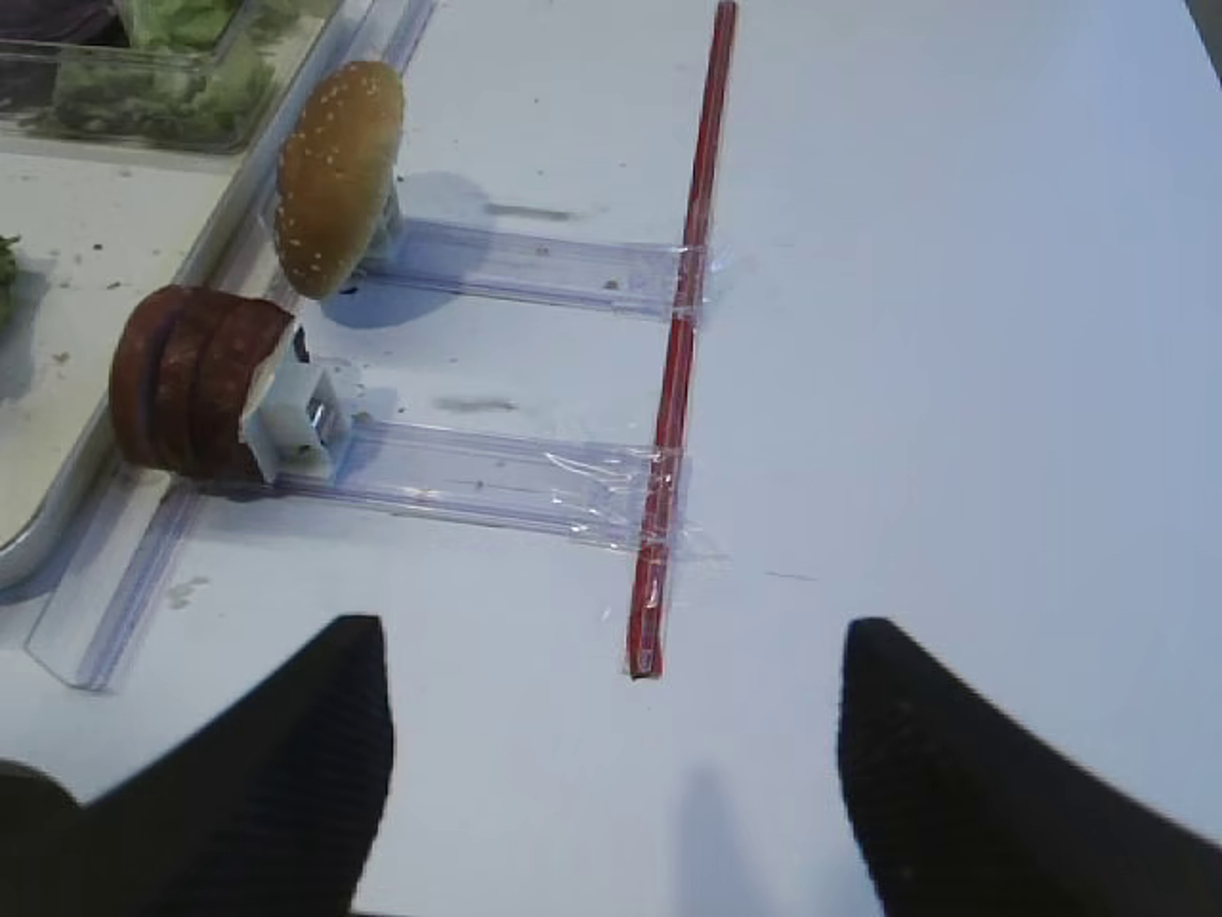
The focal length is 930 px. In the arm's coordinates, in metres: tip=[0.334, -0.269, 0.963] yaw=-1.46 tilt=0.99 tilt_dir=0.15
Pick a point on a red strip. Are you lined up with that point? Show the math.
Red strip: at (680, 352)
Where the gripper would land if lowered vertically: (641, 906)
Error right in the picture ≈ 0.019 m
Error up in the picture ≈ 0.201 m
Picture right, in the arm's axes = (cos(yaw), sin(yaw)) = (cos(-1.46), sin(-1.46)) = (0.111, -0.994)
Picture up, in the arm's axes = (-sin(yaw), cos(yaw)) = (0.994, 0.111)
Move = error right × picture right + error up × picture up = 0.019 × (0.111, -0.994) + 0.201 × (0.994, 0.111) = (0.202, 0.003) m
Goal = tip + move = (0.334, -0.269) + (0.202, 0.003) = (0.536, -0.266) m
Distance to move = √(0.202² + 0.003²) = 0.202 m
Lined up (within 0.02 m)? 0.202 ≥ 0.02, so no
